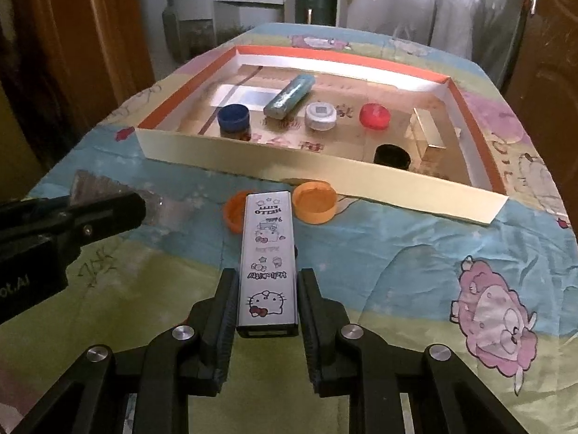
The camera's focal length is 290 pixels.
Operator: Between the lip box seen at (93, 186) and the tray seen at (322, 165), how far is it?
Robot: ~142 millimeters
Operator: Looking at this photo, is the lip box seen at (93, 186) or the tray farther from where the picture was taken?
Robot: the tray
Operator: Teleop here, how wide is the hello kitty box seen at (269, 261) so I can set the jaws?
Robot: ~25 millimeters
